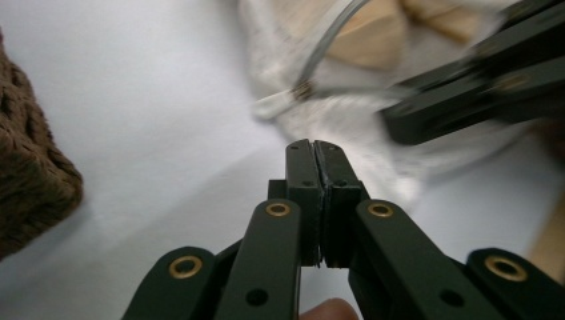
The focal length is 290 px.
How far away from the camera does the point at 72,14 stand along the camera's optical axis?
0.157m

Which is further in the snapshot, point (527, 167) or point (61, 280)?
point (527, 167)

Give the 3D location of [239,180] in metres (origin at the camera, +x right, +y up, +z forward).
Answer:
(-0.019, -0.009, 0.127)

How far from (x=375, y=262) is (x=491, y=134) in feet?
0.489

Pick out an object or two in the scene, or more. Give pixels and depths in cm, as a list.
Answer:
- bag [347, 116]: 13.9 cm

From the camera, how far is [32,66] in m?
0.136

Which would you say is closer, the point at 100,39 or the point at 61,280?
the point at 61,280

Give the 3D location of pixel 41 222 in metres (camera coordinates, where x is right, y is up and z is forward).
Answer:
(-0.079, -0.020, 0.094)

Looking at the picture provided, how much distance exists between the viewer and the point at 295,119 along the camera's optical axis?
0.140 meters

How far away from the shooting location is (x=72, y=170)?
10.4cm

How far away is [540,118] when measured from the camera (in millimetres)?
104

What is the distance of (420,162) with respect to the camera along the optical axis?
148mm

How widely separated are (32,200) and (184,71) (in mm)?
92

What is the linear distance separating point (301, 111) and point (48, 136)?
0.105m

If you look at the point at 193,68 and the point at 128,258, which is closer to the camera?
the point at 128,258

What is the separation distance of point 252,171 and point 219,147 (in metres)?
0.019

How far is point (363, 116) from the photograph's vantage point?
0.139 meters

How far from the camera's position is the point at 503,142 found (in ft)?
0.547
